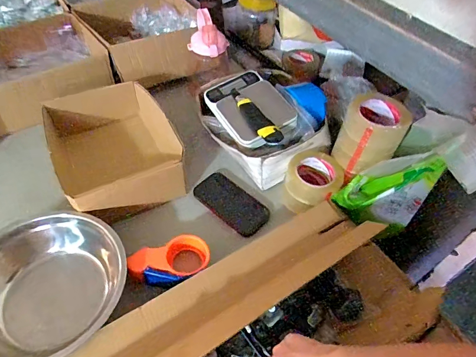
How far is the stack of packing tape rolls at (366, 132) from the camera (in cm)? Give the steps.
Edges: (394, 98), (344, 184)
Real span ≈ 19.7 cm
Apparent span = √((394 − 344)² + (184 − 98)²) = 99 px
Focal length ≈ 340 px
Depth = focal length × real span ÷ apparent span = 340 × 19.7 ÷ 99 = 67.7 cm
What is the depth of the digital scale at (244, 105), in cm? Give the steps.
Edges: (201, 112), (297, 112)
Real span ≈ 22.3 cm
Apparent span = 297 − 201 = 96 px
Depth = focal length × real span ÷ apparent span = 340 × 22.3 ÷ 96 = 79.0 cm
